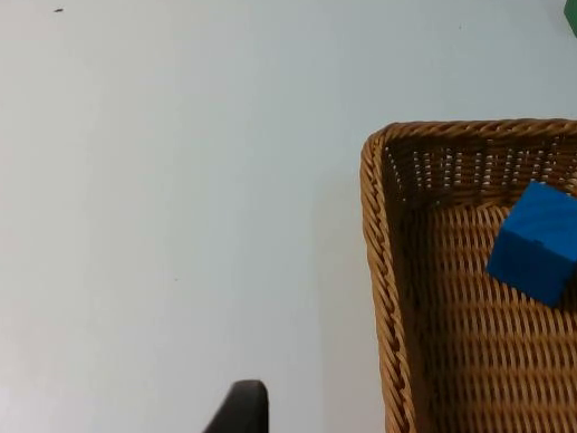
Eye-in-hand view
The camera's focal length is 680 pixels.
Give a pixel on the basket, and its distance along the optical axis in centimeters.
(382, 275), 41.3 centimeters
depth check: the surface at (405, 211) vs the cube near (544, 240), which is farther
the surface at (405, 211)
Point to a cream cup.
not in this picture
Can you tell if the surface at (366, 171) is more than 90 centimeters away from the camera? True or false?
false
